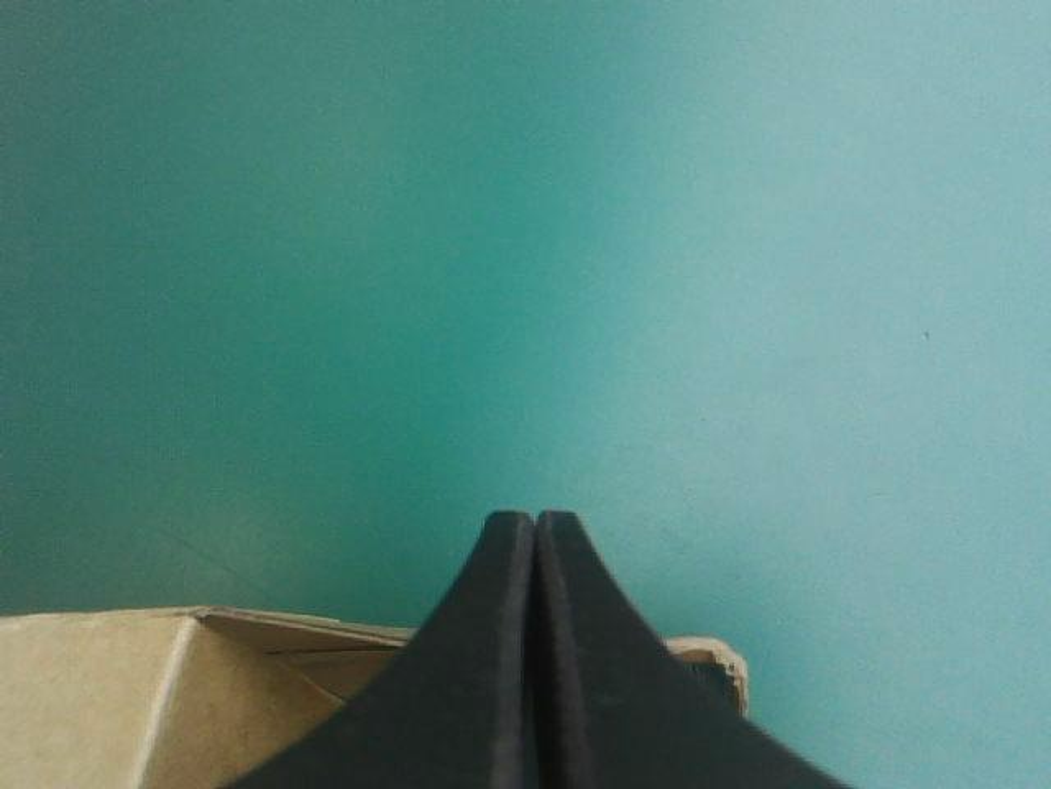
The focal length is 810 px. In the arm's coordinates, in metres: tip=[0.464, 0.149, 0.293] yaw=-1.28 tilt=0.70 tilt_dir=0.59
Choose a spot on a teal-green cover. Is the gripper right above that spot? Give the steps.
Teal-green cover: at (495, 247)
Where the gripper would land: (650, 598)
Gap right in the picture ≈ -0.068 m
Gap up in the picture ≈ 0.154 m
Picture right, in the arm's axes = (cos(yaw), sin(yaw)) = (cos(-1.28), sin(-1.28)) = (0.287, -0.958)
Picture up, in the arm's axes = (-sin(yaw), cos(yaw)) = (0.958, 0.287)
Move = gap right · picture right + gap up · picture up = -0.068 · (0.287, -0.958) + 0.154 · (0.958, 0.287) = (0.128, 0.109) m
Target = tip + move = (0.464, 0.149) + (0.128, 0.109) = (0.592, 0.258) m
Distance to move = √(0.128² + 0.109²) = 0.168 m
Lined up (within 0.02 m)? 0.168 ≥ 0.02, so no
